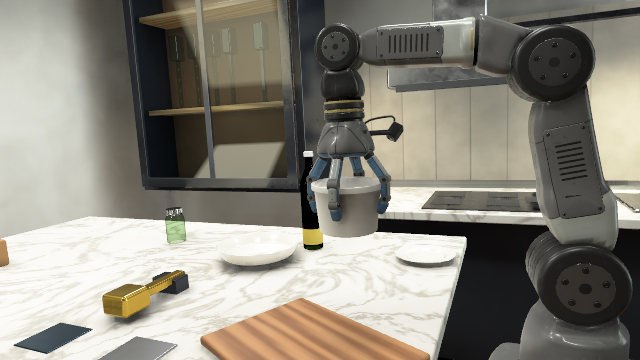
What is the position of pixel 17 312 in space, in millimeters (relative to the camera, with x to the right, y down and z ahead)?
(-742, 325, 1039)

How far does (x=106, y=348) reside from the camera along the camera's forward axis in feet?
2.764

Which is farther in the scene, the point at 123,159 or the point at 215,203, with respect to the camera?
the point at 215,203

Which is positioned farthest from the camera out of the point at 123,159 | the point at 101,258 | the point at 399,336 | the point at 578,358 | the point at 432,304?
the point at 123,159

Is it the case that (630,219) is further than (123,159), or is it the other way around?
(123,159)

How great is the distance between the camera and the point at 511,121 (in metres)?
2.651

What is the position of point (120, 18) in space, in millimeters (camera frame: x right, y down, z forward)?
(-1577, -1277, 3348)

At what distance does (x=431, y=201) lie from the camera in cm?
209.3

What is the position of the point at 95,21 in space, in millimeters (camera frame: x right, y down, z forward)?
(-1665, -1176, 3142)

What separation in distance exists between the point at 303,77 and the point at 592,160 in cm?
196.6

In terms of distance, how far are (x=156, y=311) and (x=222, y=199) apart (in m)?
2.674

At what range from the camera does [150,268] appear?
132.2 cm

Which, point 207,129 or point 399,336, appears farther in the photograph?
point 207,129

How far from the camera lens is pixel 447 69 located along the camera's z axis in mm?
2124

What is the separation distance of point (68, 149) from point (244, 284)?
2428mm

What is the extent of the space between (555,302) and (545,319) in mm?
47

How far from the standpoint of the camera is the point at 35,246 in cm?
166.3

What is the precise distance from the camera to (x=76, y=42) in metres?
3.002

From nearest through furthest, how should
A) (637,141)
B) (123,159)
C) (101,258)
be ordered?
(101,258), (637,141), (123,159)

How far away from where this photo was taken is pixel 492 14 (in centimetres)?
263.4

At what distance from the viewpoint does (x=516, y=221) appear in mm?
1766

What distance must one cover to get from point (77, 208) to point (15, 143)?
60.1cm

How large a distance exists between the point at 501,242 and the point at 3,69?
301.1 cm
